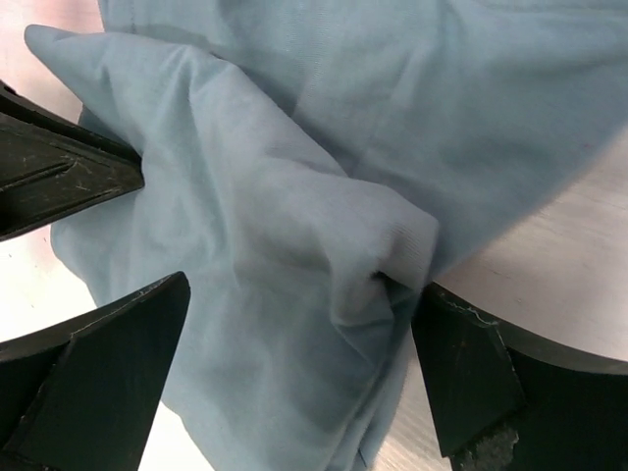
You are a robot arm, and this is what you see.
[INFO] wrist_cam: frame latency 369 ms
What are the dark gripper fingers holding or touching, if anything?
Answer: A grey-blue piece of fabric
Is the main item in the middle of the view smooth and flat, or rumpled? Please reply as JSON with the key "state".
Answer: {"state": "rumpled"}
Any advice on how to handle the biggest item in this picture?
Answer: Pinch a raised fold of the cloth gently and lift it slowly so it doesn't slip or snag.
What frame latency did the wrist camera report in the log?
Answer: The log reports a frame latency of 369 ms.
